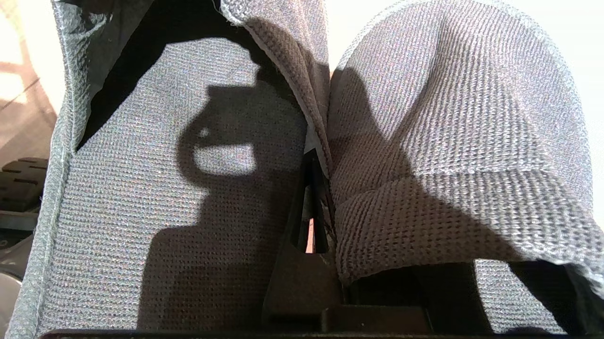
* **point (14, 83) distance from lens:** 40.9 cm
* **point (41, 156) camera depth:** 44.7 cm
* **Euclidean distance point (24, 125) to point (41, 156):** 4.8 cm
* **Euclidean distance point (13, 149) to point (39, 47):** 15.9 cm
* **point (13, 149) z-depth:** 44.1 cm
